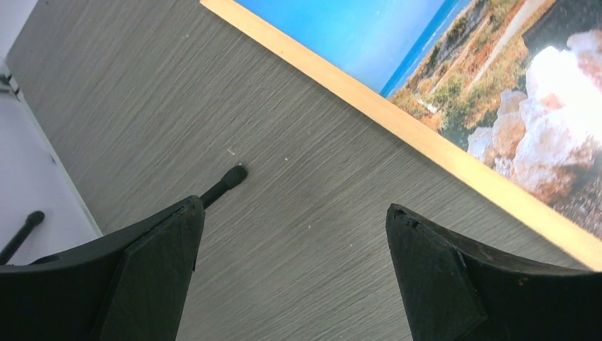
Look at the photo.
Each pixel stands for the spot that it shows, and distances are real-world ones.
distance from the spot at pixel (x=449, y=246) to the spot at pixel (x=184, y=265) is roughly 99 mm
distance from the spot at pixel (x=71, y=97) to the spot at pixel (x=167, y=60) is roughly 183 mm
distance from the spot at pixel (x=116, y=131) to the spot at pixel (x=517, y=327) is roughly 458 mm
